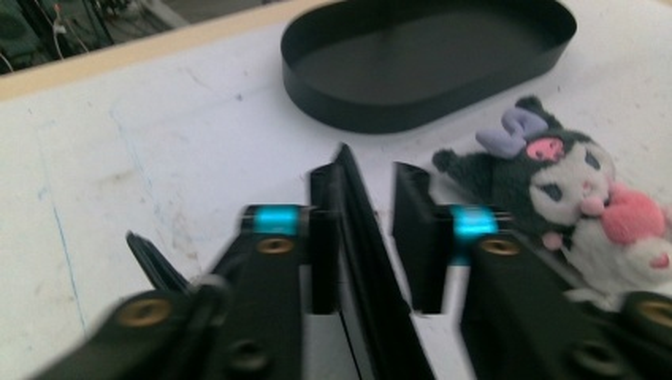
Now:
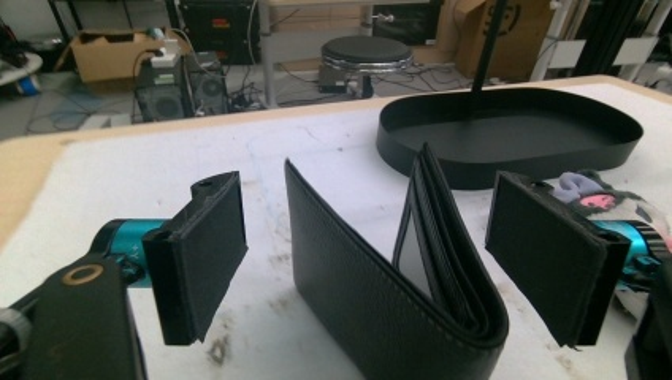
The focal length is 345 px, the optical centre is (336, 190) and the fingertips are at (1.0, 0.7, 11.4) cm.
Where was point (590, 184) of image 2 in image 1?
[535, 122]
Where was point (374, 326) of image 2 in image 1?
out of view
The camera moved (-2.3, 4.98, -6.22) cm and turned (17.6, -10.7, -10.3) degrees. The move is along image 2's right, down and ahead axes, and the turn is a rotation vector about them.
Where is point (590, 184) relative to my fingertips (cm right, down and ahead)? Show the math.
In image 1: (535, 122)
Lens distortion: small
Without the rotation = (535, 122) rotated by (-17.6, 10.7, 10.3) degrees = (634, 275)
Parallax in y = 275 - 184 = 91 px
Pixels from centre = 275 - 190 = 85 px
Depth = (focal length * move down - pixels from centre * move ahead) / parallax = (345 * 4.98 - 85 * (-6.22)) / 91 = (1718.1 - (-528.7)) / 91 = 2246.8 / 91 = 24.7 cm
Right of the camera: about 18.4 cm
Down from the camera: about -0.4 cm
From the fingertips = (right, down, depth) - fingertips = (18.4, -0.4, 24.7) - (1.0, 0.7, 11.4) = (17.4, -1.1, 13.3) cm
Between the fingers? no
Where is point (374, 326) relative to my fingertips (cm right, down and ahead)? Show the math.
In image 1: out of view, so can't triangulate
Depth: about 13.6 cm
Right of the camera = (x - centre x) * depth / focal length = (374 - 336) * 13.6 / 345 = 1.5 cm
Down from the camera = (y - centre y) * depth / focal length = (326 - 190) * 13.6 / 345 = 5.4 cm
From the fingertips = (right, down, depth) - fingertips = (1.5, 5.4, 13.6) - (1.0, 0.7, 11.4) = (0.5, 4.7, 2.2) cm
Between the fingers? no
